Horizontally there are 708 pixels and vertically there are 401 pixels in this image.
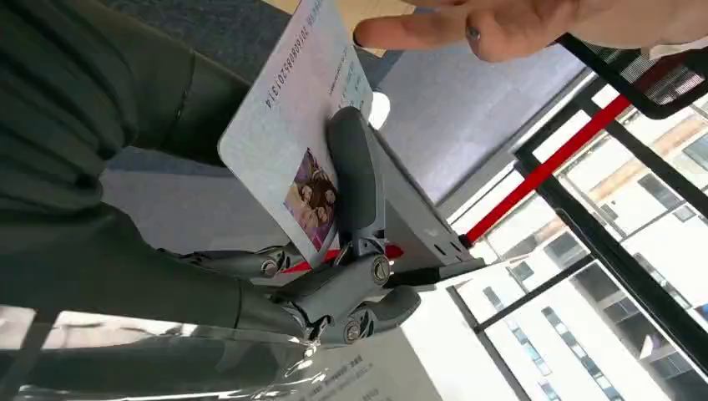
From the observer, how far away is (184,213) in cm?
190.9

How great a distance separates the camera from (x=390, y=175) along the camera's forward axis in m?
1.432

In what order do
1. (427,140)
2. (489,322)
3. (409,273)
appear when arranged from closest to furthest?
(409,273), (427,140), (489,322)

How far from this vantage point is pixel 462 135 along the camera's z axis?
279.4 cm

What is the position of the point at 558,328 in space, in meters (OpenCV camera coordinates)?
(1.882, 1.157, 3.299)

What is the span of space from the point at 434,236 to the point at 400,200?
17.9cm

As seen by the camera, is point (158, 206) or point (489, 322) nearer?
point (158, 206)

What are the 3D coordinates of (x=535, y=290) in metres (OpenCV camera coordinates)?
(1.736, 0.836, 3.446)

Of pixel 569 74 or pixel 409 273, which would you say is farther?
pixel 569 74

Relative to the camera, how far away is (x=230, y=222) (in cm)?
218.4

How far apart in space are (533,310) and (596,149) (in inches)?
62.64

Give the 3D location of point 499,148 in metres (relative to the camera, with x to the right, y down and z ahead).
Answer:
(1.348, -0.510, 3.348)

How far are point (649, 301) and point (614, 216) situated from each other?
2.339 ft

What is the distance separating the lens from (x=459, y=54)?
1984 mm

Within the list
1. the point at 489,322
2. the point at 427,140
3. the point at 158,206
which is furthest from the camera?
the point at 489,322

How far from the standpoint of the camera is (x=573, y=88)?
2.956m

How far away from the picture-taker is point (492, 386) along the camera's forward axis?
10.918 ft

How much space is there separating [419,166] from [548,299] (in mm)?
1854

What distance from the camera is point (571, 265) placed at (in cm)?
320.2

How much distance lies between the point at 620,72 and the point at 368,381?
320.9 centimetres

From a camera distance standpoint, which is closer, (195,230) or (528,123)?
(195,230)

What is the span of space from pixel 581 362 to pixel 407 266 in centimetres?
292.9

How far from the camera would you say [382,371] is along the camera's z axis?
10.671 feet
